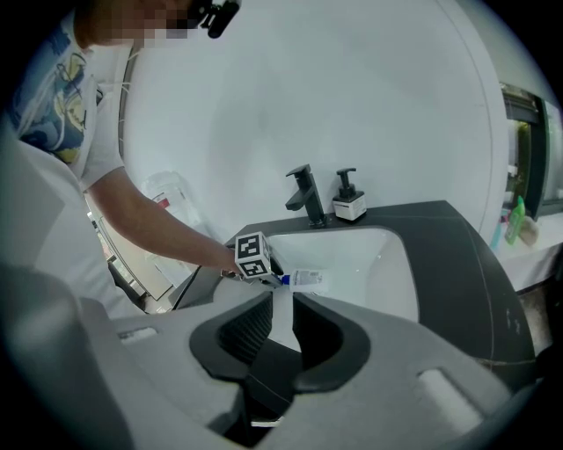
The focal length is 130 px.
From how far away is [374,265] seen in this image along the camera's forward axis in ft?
0.994

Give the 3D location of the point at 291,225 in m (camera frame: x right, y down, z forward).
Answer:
(0.035, 0.003, 0.485)

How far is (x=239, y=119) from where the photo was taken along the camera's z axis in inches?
15.71

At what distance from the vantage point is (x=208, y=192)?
0.685m

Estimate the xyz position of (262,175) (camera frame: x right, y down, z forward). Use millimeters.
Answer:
(-75, -190, 489)

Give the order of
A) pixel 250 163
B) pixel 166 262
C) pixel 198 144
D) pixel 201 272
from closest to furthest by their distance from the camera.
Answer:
pixel 201 272, pixel 250 163, pixel 198 144, pixel 166 262

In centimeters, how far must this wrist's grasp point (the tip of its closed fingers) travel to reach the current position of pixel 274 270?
32.4

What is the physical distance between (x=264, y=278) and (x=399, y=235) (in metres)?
0.341

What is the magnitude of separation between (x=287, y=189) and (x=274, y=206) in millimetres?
98

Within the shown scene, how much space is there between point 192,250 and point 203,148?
56.1 centimetres

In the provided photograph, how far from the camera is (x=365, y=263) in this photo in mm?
326

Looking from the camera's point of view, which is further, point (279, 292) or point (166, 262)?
point (166, 262)

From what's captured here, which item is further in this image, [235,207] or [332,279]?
[235,207]

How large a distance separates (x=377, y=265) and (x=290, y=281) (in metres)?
0.246

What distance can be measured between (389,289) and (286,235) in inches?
13.06

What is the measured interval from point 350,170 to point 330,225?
6.52 inches

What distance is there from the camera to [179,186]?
79.0 cm

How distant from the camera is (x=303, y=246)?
43.1cm

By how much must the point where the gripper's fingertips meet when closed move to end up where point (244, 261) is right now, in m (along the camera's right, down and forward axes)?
(-0.073, 0.025, 0.162)

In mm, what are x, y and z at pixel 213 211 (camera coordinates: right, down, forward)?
(-420, -81, 755)

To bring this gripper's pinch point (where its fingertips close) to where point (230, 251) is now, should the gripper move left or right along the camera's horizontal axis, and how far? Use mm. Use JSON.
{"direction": "left", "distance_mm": 118}

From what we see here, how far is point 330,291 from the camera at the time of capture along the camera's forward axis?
13.46 inches

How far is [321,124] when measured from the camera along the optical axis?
1.043ft

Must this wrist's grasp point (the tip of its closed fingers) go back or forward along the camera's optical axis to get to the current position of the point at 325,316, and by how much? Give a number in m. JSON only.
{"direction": "back", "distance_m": 0.045}

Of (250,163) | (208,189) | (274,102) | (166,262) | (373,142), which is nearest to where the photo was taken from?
(373,142)

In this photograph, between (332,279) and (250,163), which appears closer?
(332,279)

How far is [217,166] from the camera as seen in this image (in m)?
0.564
